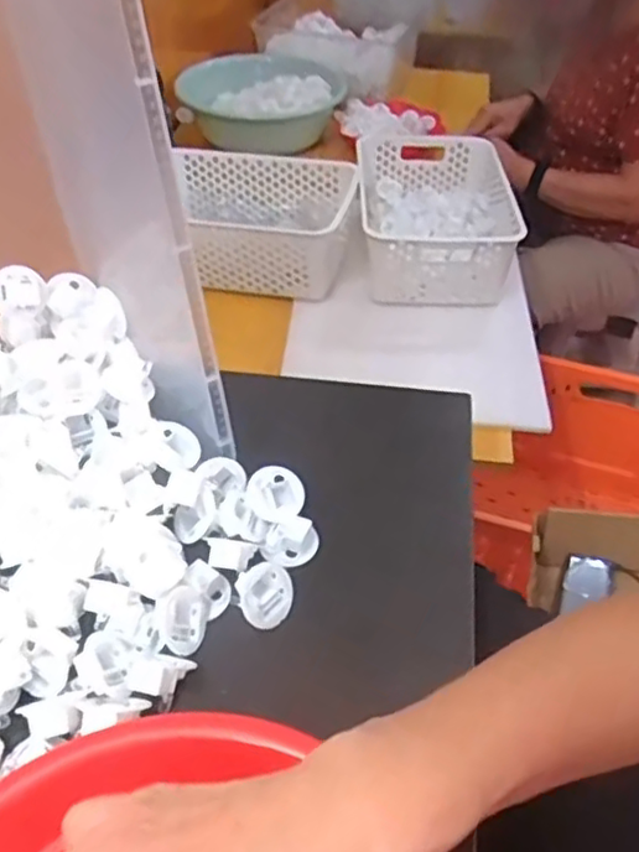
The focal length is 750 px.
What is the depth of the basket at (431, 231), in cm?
109.8
